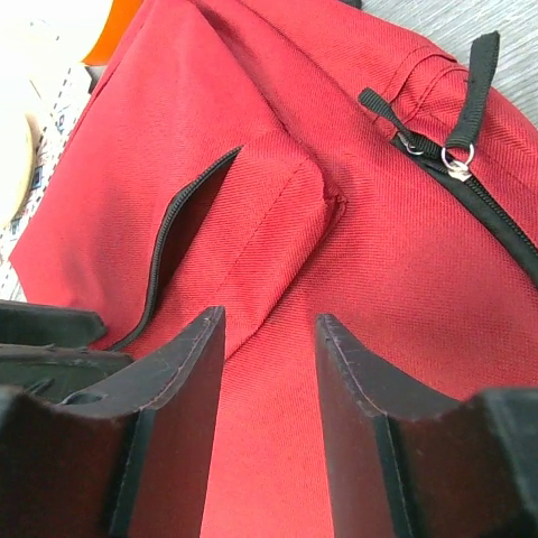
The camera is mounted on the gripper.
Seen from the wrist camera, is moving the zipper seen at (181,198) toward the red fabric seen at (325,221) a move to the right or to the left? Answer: right
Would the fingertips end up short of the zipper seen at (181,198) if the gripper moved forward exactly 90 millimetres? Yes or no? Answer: No.
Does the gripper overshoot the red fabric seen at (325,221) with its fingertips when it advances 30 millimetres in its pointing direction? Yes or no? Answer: No.
